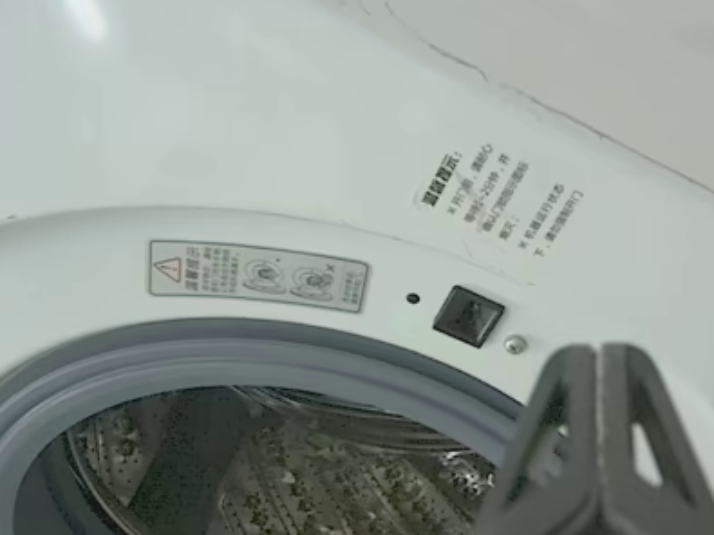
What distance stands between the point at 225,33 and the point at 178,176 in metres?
0.05

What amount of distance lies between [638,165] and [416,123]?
7.1 cm

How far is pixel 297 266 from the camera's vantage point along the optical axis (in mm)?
349

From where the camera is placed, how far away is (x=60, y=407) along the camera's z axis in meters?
0.41

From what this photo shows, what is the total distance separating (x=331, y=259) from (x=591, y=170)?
10.8 centimetres

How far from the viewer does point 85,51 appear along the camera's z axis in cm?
29.6

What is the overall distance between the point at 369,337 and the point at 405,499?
1.763 feet

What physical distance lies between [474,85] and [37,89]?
134mm

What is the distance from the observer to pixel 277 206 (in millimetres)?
311

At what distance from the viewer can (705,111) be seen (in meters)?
0.34

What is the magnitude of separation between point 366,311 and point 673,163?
0.441 ft

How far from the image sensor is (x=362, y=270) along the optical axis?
0.34 m

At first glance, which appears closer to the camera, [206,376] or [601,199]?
[601,199]

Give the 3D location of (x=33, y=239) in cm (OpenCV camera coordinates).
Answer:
(-11.4, -0.9, 36.2)

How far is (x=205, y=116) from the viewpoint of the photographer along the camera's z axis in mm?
298

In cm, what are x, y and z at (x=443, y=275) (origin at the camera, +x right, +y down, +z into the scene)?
(3.2, 0.3, 33.7)

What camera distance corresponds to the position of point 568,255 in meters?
0.30

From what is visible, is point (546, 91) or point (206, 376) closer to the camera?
point (546, 91)

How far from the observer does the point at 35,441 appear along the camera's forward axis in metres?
0.43

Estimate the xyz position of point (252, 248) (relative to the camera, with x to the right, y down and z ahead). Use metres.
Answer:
(-0.037, -0.007, 0.347)
